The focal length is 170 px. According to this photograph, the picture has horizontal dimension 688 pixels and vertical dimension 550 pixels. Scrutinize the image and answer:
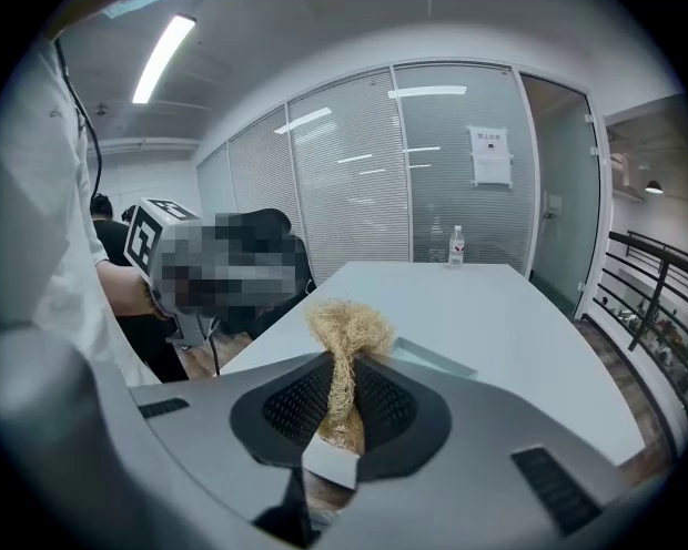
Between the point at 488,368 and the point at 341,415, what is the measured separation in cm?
33.4

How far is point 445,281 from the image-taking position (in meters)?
0.606

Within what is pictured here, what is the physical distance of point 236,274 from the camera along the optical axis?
0.407ft

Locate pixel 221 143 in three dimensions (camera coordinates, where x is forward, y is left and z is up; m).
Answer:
(1.655, 1.721, 1.829)

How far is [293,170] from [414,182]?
1.133 metres

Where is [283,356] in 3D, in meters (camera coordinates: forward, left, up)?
(0.353, 0.140, -0.188)

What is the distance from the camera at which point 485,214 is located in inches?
39.12

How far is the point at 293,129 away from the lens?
4.214 feet

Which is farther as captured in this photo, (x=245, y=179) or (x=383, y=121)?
(x=245, y=179)

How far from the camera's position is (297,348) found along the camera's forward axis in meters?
0.374

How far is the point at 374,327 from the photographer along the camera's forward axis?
0.362 feet

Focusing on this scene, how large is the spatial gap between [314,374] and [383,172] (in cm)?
144.0

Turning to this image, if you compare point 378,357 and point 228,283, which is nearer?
point 378,357

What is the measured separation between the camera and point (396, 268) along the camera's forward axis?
2.598ft

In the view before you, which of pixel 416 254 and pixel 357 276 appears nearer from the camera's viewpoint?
pixel 357 276

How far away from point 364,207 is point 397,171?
15.73 inches

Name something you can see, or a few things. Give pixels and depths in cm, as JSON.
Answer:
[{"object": "tan fibre scrubber", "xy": [347, 327], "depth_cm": 11.1}]

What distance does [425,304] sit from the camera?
48.6cm
